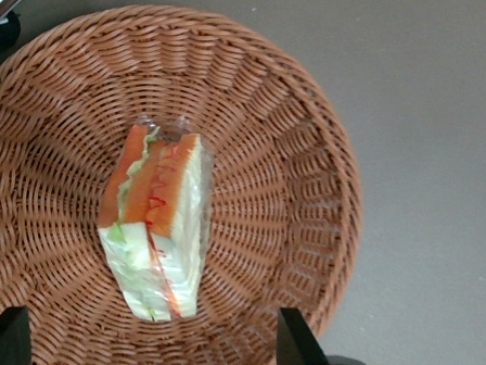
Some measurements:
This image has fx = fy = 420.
Question: Along the tool's pointing axis, how far past the tip is the basket at [316, 131], in mm? Format: JSON
Answer: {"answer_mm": 145}

Question: Quick one: fingertip distance to the sandwich at [154, 224], in mm? Format: JSON
Answer: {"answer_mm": 57}

Question: Must the end effector translate rightward to align with the basket at [316, 131]? Format: JSON
Answer: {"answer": true}

